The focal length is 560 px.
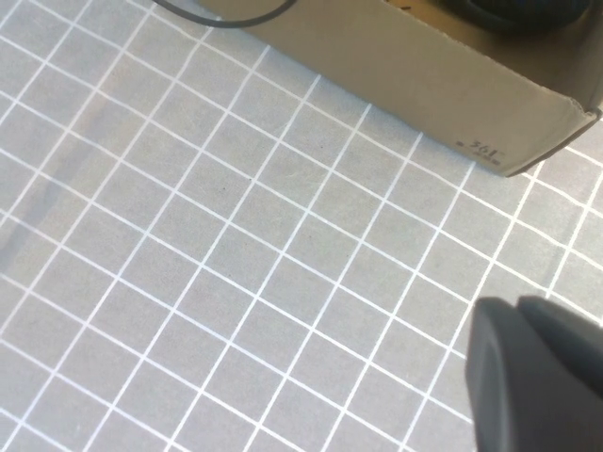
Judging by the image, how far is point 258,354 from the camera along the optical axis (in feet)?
1.360

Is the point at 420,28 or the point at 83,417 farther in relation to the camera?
the point at 83,417

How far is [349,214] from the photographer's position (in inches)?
17.44

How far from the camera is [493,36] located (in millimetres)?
478

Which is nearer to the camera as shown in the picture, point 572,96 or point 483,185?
point 572,96

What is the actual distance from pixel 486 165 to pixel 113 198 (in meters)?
0.292

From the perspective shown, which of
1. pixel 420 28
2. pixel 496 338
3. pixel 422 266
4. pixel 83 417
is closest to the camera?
pixel 496 338

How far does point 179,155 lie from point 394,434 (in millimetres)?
263

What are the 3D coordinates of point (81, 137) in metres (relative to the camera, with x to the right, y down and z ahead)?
(-0.164, -0.074, 0.442)

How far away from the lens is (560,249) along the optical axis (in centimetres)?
44.8

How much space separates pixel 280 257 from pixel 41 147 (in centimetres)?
20.2

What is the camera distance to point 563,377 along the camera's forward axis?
65mm

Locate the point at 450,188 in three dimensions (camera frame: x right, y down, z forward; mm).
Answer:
(125, -35, 453)

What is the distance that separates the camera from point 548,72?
1.543 ft

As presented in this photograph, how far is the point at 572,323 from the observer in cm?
9.6

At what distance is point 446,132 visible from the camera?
43.6 cm

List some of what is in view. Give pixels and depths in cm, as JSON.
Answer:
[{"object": "tablecloth", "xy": [188, 282], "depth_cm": 42.3}]

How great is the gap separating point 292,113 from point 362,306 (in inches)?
6.47
